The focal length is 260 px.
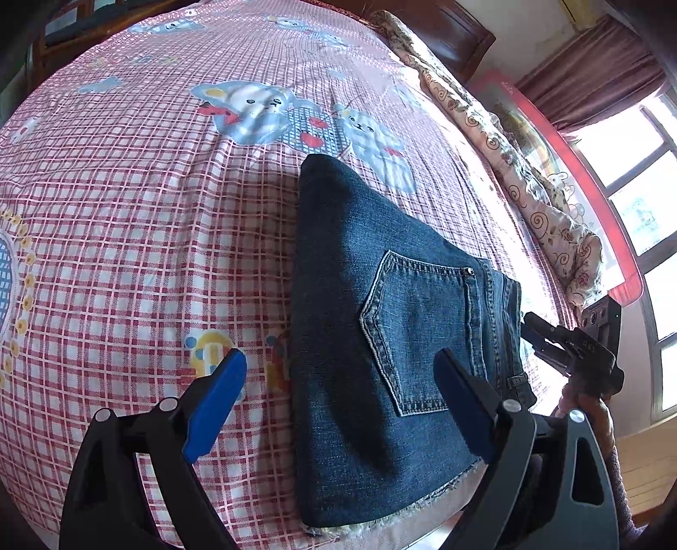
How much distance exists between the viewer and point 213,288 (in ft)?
0.471

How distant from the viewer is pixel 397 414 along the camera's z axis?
13.3cm

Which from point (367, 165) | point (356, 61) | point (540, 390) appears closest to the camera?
point (367, 165)

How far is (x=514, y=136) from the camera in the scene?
1.125m

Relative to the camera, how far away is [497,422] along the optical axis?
0.205ft

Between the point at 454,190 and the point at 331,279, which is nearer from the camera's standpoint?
the point at 331,279

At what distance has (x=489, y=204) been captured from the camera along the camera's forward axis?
467 millimetres

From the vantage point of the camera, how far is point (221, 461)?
0.351 feet

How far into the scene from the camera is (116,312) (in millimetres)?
106

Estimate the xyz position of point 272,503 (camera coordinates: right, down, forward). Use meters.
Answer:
(-0.038, 0.127, 0.108)

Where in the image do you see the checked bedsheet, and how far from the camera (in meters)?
(148, 212), 0.134 meters

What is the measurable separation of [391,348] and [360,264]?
0.052 meters

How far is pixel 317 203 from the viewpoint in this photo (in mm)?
156

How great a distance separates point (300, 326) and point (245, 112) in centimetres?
22.8

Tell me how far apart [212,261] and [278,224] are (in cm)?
5.7

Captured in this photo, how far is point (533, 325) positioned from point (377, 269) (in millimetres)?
232

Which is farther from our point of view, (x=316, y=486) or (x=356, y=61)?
(x=356, y=61)

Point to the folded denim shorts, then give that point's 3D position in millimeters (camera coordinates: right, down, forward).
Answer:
(380, 339), at (24, 30, 144)

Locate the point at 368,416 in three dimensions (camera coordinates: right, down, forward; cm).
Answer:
(1.6, 7.0, 12.5)
